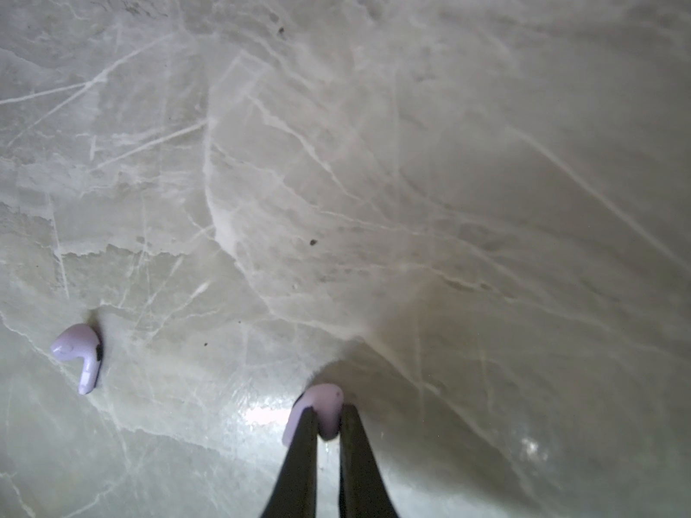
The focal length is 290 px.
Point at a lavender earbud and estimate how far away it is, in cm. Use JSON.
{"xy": [78, 342], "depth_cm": 13.3}
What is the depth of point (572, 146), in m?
0.084
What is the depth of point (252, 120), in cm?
11.3
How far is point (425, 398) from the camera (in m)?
0.098
